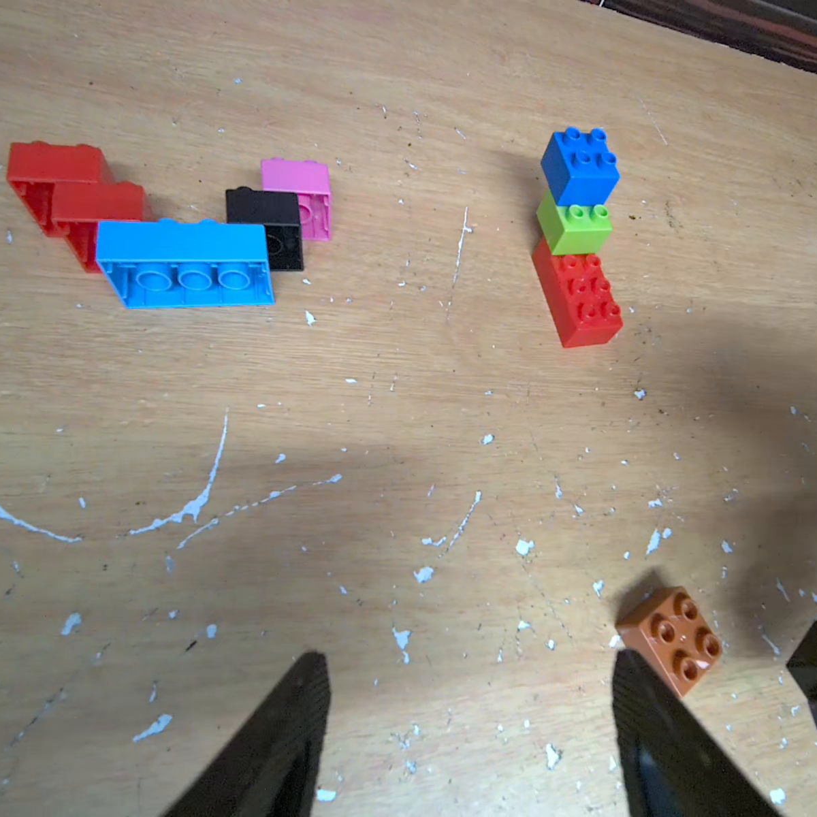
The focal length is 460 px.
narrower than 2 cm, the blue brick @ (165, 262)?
no
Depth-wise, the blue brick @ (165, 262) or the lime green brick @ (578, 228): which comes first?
the blue brick
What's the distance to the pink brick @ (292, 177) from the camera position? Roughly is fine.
22 cm
